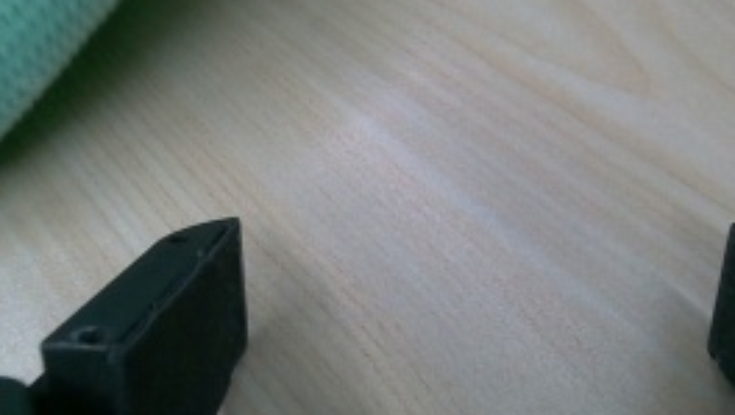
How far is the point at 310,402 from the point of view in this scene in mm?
101

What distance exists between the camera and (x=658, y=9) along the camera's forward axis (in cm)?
13.7

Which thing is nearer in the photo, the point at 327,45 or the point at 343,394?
the point at 343,394

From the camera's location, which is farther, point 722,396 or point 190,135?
point 190,135

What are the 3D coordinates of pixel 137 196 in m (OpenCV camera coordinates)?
(-0.045, -0.002, 0.122)

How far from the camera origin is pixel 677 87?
0.413 ft

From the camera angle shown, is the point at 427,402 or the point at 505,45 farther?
the point at 505,45

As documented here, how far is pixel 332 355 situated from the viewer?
0.104 m

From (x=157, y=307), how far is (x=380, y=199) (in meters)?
0.058

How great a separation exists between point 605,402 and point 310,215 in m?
0.062

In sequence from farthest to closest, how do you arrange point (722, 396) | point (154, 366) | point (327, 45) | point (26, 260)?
point (327, 45), point (26, 260), point (722, 396), point (154, 366)

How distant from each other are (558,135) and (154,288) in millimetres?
85

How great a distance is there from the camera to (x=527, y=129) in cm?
12.3

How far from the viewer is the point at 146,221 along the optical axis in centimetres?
12.0

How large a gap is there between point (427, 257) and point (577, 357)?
3.2 centimetres

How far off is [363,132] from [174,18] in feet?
0.187

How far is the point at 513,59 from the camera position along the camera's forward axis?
0.133 meters

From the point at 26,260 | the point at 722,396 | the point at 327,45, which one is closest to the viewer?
the point at 722,396

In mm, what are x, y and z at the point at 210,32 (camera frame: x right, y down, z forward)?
(-36, -40, 143)

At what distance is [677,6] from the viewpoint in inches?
5.39

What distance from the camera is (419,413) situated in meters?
0.098

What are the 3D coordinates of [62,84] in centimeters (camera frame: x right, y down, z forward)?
(-6.7, -2.7, 13.9)

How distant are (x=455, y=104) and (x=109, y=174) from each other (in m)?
0.072
